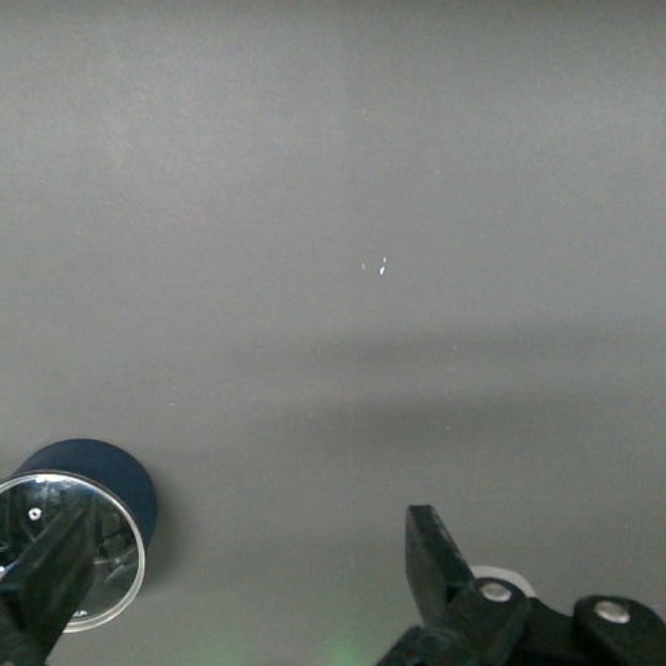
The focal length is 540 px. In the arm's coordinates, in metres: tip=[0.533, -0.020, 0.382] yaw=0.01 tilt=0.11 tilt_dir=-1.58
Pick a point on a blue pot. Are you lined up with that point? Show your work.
Blue pot: pixel (107, 473)
Going straight down, the gripper lands at: (274, 324)
Offset right in the image ≈ -0.168 m
Offset up in the image ≈ -0.141 m
Image right, in the arm's axes = (cos(yaw), sin(yaw)) = (cos(0.01), sin(0.01)) = (1.000, 0.010)
Image up, in the arm's axes = (-sin(yaw), cos(yaw)) = (-0.010, 1.000)
Move = offset right · image right + offset up · image up = -0.168 · (1.000, 0.010) + (-0.141) · (-0.010, 1.000) = (-0.167, -0.143) m
Target = tip + move = (0.533, -0.020) + (-0.167, -0.143) = (0.366, -0.163) m
Distance to move = √((-0.167)² + (-0.143)²) = 0.220 m
Lined up (within 0.02 m)? 0.220 ≥ 0.02, so no
